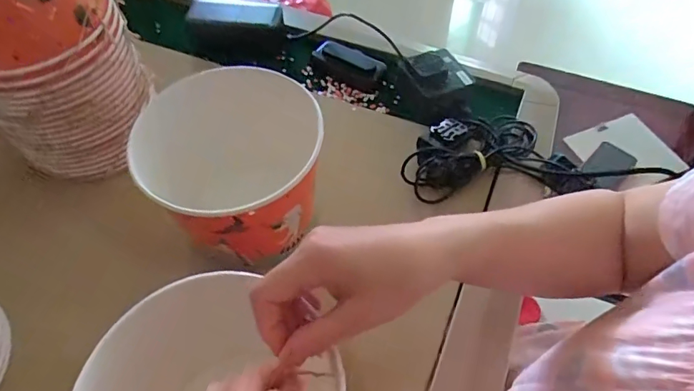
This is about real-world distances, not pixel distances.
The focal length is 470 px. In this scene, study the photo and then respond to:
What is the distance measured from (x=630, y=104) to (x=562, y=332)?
785 millimetres

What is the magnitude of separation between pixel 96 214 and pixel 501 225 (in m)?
0.607

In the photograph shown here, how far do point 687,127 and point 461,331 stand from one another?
97.1cm

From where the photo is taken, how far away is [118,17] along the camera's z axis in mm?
485

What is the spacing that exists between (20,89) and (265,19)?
0.321m

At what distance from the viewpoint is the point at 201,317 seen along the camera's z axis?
0.326 meters

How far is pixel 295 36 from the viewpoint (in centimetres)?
67.8

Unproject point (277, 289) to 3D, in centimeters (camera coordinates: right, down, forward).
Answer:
(-3.9, 5.3, 26.1)

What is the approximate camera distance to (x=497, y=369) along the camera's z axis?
0.442 meters

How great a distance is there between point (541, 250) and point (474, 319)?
0.139 meters

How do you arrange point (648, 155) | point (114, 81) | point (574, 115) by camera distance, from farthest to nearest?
point (574, 115) → point (648, 155) → point (114, 81)

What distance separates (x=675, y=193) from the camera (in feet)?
1.052

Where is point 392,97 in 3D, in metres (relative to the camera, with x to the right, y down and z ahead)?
(0.061, -0.131, 0.624)

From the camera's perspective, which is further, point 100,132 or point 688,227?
point 100,132

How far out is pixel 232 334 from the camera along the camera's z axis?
1.089ft

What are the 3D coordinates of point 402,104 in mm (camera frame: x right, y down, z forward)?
(73, -120, 617)

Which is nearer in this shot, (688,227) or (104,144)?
(688,227)

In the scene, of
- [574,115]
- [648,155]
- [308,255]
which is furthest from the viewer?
[574,115]

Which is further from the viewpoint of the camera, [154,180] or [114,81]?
[114,81]

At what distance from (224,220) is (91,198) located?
0.411 meters

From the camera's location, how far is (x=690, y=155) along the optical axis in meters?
1.095

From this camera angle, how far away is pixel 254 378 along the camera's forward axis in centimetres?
33.2

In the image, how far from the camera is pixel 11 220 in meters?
0.633
